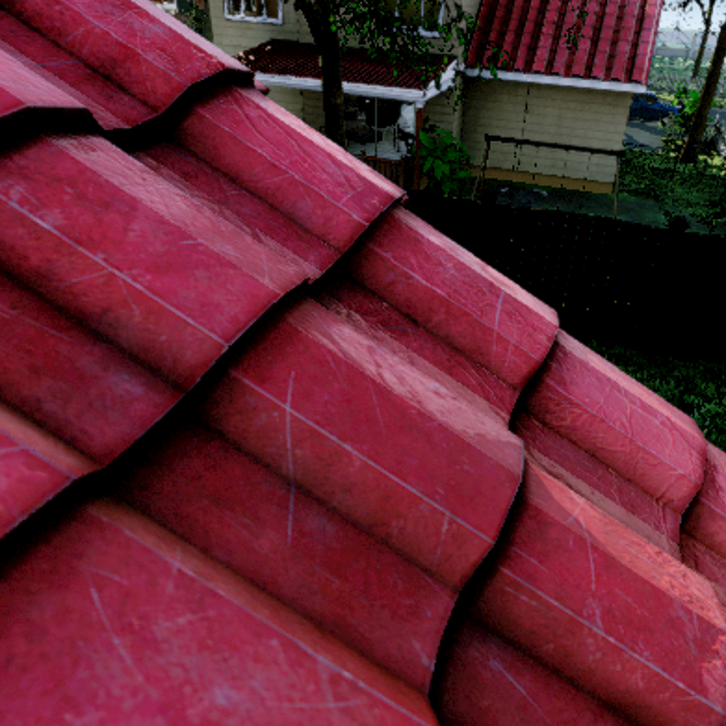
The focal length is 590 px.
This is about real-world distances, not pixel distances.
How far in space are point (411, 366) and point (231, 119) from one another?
2.37 feet

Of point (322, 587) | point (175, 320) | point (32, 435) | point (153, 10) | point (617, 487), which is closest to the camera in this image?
point (32, 435)

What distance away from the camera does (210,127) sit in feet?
4.43

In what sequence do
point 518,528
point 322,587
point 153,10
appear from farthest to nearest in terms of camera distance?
point 153,10, point 518,528, point 322,587

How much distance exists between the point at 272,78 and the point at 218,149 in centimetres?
1623

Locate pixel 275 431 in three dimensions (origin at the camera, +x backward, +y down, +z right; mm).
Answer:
(-930, 104, -128)

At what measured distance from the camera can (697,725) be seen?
0.92 m

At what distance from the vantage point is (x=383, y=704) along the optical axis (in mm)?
689

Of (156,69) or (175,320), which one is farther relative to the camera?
(156,69)

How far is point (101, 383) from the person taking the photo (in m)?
0.87

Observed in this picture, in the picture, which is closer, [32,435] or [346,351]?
[32,435]

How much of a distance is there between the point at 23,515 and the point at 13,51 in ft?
3.53

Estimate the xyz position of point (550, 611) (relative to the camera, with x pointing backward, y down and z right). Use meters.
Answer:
(-0.93, 0.40, 0.30)

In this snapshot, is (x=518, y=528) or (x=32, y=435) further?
(x=518, y=528)

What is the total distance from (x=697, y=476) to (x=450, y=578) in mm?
801

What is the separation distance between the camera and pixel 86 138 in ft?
3.58

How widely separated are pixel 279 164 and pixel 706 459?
1.27 m

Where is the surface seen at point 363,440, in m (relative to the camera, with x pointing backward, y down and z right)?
(-0.94, 0.12, 0.00)

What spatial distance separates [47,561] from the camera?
25.3 inches

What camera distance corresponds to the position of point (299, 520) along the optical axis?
35.2 inches

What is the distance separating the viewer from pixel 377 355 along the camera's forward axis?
3.57 feet

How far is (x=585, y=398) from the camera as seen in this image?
137 cm

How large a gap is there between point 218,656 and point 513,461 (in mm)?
579
